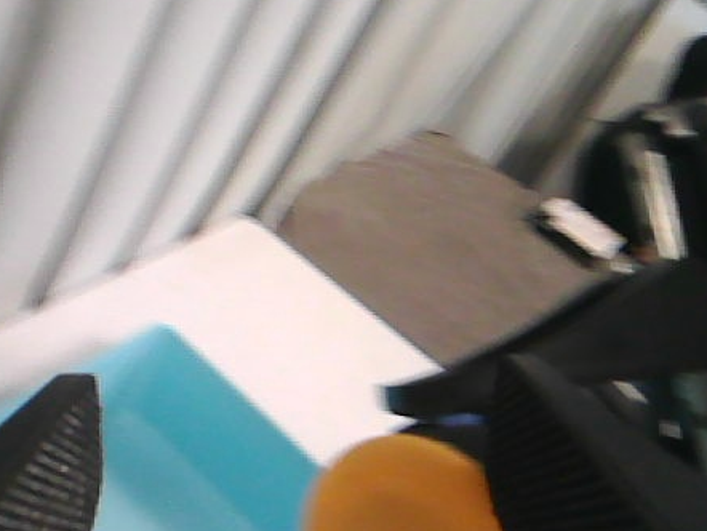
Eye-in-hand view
> I need to know which is nearer the camera, pixel (357, 208) or pixel (419, 339).
pixel (419, 339)
> how about pixel (74, 112), is it farther than 0.3 m from the camera
yes
> How long would a straight line from pixel (74, 112) to pixel (357, 208) be, in metres? Roughly is fine. Just the number.
0.64
> Report the depth value at pixel (437, 194). In metres, please. Roughly is fine. Just the number.
1.31
> Of pixel (351, 160) and pixel (416, 346), which is a longer way from the camera?
pixel (351, 160)
> Give me the direct distance from pixel (416, 346) to pixel (437, 194). In metres, please. Roughly is fine. Just the number.
0.40
> please estimate depth for pixel (219, 320)
In metres, please. Roughly is fine. Just the number.
0.85
> How far is pixel (219, 320) located from pixel (351, 160), in metres? Roughly is fine. Just the number.
0.44
